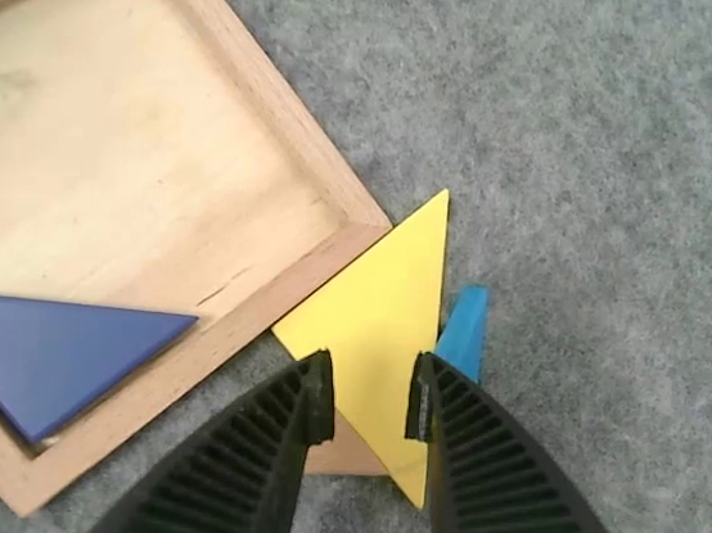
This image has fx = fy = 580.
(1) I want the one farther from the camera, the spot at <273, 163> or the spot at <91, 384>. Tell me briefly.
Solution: The spot at <273, 163>, by depth.
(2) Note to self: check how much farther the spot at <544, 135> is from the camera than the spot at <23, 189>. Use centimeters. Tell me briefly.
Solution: Just about 4.7 cm.
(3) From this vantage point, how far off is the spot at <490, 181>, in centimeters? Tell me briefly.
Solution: About 19.5 cm from the camera.
